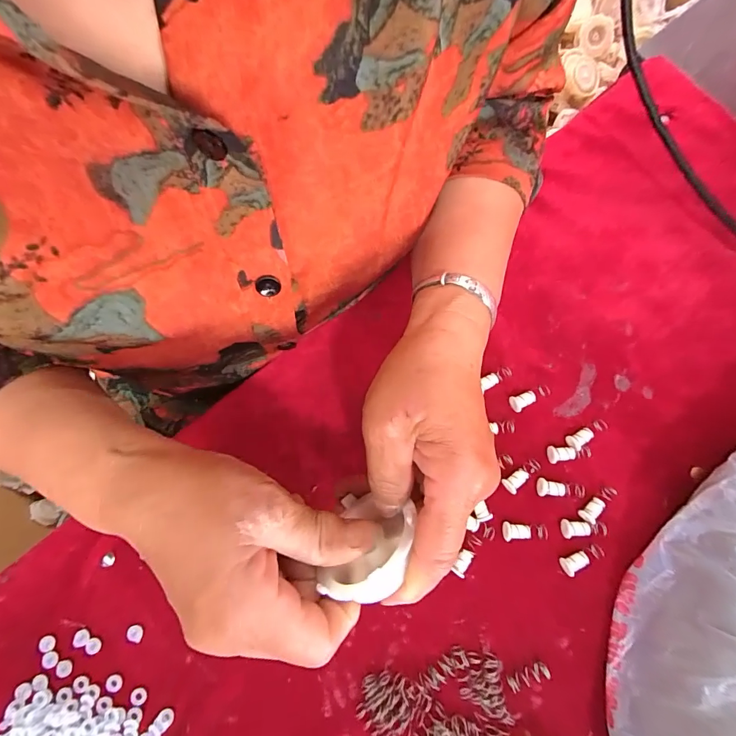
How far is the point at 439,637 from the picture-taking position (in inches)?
9.81

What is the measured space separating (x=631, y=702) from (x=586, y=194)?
1.115 feet

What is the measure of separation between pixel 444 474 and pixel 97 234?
171mm

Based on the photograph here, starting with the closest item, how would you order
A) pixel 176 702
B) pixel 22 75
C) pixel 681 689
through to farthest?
pixel 22 75, pixel 681 689, pixel 176 702

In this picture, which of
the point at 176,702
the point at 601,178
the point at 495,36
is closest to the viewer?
the point at 495,36

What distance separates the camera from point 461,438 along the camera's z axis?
16.8 cm

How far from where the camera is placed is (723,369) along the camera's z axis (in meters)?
0.283

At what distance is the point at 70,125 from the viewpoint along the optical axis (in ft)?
0.404

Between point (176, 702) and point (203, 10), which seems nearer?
point (203, 10)

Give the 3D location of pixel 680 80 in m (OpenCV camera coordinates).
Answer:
(0.258, -0.237, 0.324)

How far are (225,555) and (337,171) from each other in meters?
0.168

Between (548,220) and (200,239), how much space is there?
0.830 ft

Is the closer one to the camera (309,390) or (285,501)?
(285,501)

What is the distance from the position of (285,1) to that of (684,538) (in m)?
0.327

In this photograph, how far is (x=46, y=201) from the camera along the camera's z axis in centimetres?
13.9

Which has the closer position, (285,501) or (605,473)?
(285,501)

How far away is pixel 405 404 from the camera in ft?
0.571

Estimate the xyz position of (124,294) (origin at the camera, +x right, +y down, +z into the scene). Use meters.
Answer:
(-0.104, -0.031, 0.168)

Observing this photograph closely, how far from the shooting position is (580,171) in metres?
0.308

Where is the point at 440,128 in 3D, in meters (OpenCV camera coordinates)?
(0.034, -0.113, 0.185)

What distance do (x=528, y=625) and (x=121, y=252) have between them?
31.2 centimetres

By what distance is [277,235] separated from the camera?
0.600 ft

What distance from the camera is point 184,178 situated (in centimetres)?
16.3
